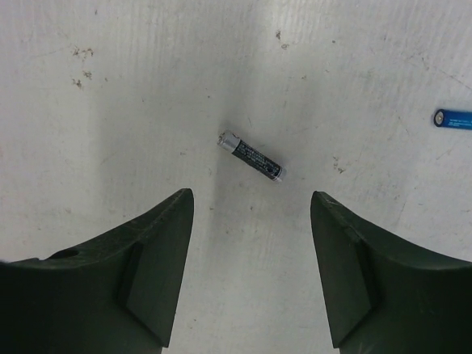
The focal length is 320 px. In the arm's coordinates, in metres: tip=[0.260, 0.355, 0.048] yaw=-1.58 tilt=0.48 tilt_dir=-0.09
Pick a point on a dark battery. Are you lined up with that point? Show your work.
Dark battery: at (251, 157)
Going straight down, the gripper lands at: (248, 168)
Offset right in the image ~ 0.002 m
Offset up in the image ~ 0.006 m
Image right, in the arm's axes = (cos(yaw), sin(yaw)) = (cos(-1.58), sin(-1.58)) = (-0.009, -1.000)
Image up, in the arm's axes = (-sin(yaw), cos(yaw)) = (1.000, -0.009)
Move = offset right * image right + offset up * image up = 0.002 * (-0.009, -1.000) + 0.006 * (1.000, -0.009) = (0.006, -0.002) m
Target = tip + move = (0.260, 0.355) + (0.006, -0.002) = (0.266, 0.353) m
Distance to move = sqrt(0.006**2 + (-0.002)**2) = 0.006 m
Lined up (within 0.02 m)? 0.006 < 0.02, so yes
